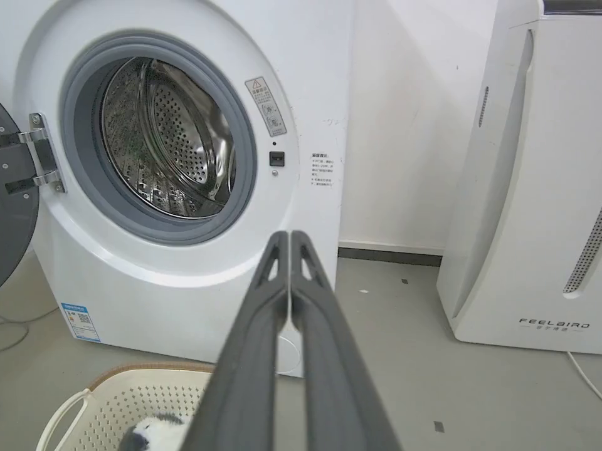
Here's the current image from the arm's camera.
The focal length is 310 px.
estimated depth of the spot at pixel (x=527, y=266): 61.7 cm.
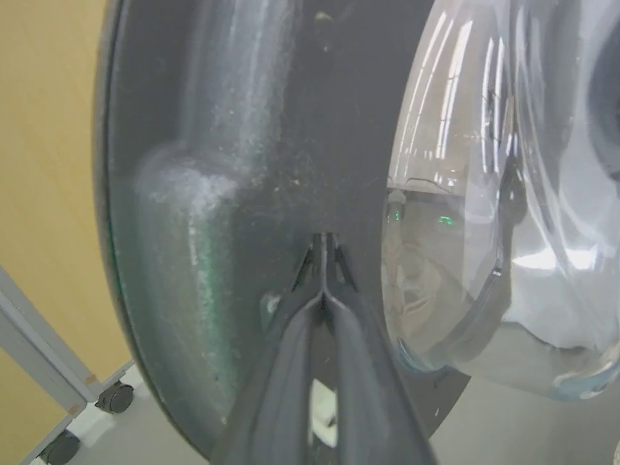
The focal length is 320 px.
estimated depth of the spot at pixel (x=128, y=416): 62.5 cm.
